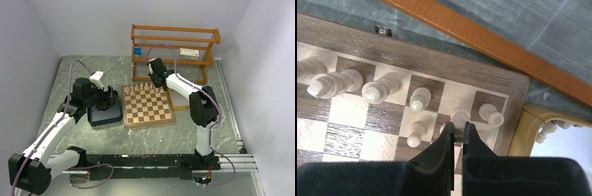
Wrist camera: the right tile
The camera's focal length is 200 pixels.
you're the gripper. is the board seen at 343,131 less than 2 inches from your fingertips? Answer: Nope.
